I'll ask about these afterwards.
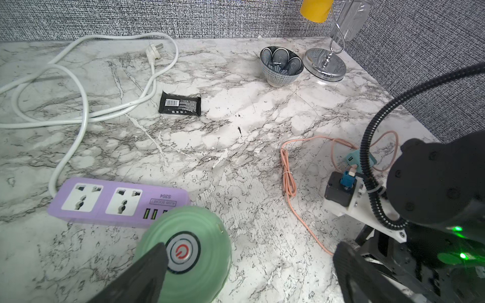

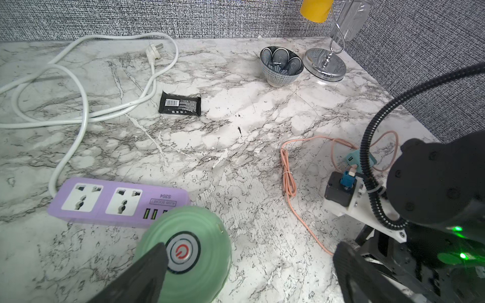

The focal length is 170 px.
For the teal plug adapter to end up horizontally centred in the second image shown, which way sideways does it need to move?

Left

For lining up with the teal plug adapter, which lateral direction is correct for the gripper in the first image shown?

Right

